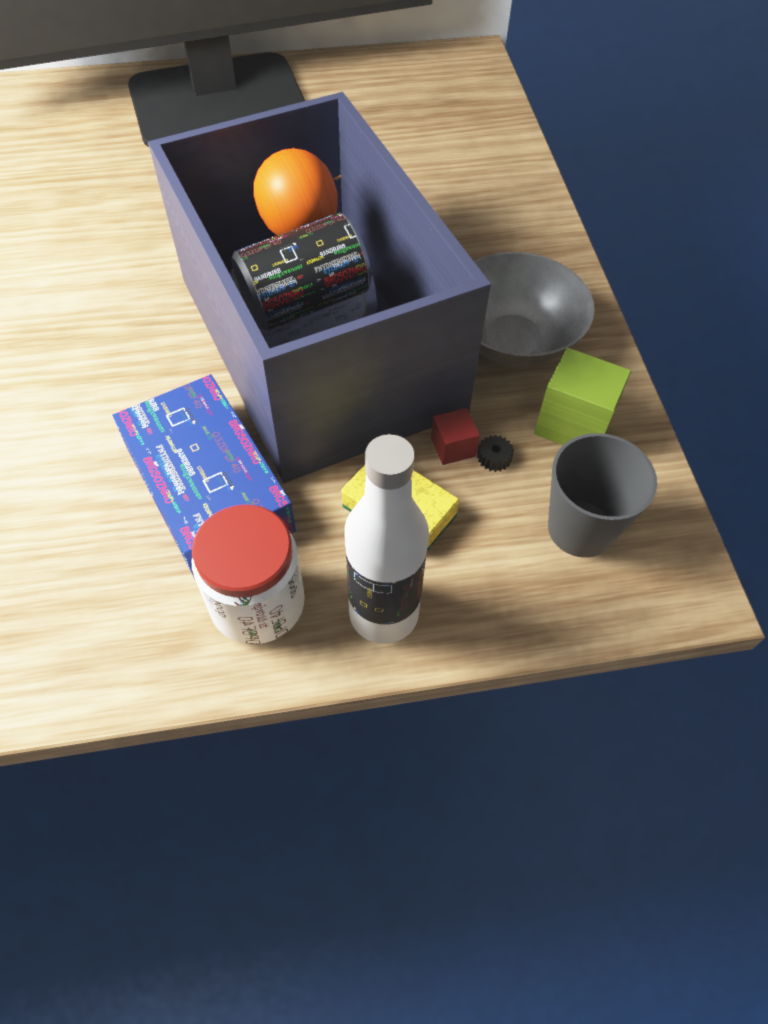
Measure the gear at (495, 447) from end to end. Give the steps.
Actual size ~ 3.6 cm
Edges: (495, 435), (495, 471)
Size in pixels = 471 - 435 = 36 px
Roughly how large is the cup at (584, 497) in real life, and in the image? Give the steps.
Actual size ~ 10.5 cm
Edges: (550, 534), (634, 445)
Size in pixels = sqrt((634 - 550)**2 + (534 - 445)**2) = 122 px
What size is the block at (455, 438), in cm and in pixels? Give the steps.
Actual size ~ 4.6 cm
Edges: (449, 413), (461, 459)
Size in pixels = sqrt((461 - 449)**2 + (459 - 413)**2) = 48 px
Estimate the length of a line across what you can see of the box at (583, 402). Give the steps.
Actual size ~ 6.2 cm
Edges: (547, 388), (612, 414)
Size in pixels = sqrt((612 - 547)**2 + (414 - 388)**2) = 70 px
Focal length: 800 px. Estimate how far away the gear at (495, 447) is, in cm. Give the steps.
Depth = focal length * actual size / size in pixels = 800 * 3.6 / 36 = 80.0 cm
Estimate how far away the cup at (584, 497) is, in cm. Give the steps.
Depth = focal length * actual size / size in pixels = 800 * 10.5 / 122 = 68.9 cm
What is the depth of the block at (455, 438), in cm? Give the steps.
Depth = focal length * actual size / size in pixels = 800 * 4.6 / 48 = 76.7 cm
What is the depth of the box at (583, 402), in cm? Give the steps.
Depth = focal length * actual size / size in pixels = 800 * 6.2 / 70 = 70.9 cm
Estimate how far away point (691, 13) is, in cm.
272.3
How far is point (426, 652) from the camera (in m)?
0.669
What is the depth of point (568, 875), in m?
1.305
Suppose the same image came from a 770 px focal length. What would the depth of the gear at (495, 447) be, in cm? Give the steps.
Depth = focal length * actual size / size in pixels = 770 * 3.6 / 36 = 77.0 cm
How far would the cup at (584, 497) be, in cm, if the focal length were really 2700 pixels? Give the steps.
Depth = focal length * actual size / size in pixels = 2700 * 10.5 / 122 = 232.4 cm
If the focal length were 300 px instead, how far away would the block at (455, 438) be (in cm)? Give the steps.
Depth = focal length * actual size / size in pixels = 300 * 4.6 / 48 = 28.8 cm
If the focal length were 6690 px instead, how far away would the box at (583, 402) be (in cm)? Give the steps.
Depth = focal length * actual size / size in pixels = 6690 * 6.2 / 70 = 592.5 cm
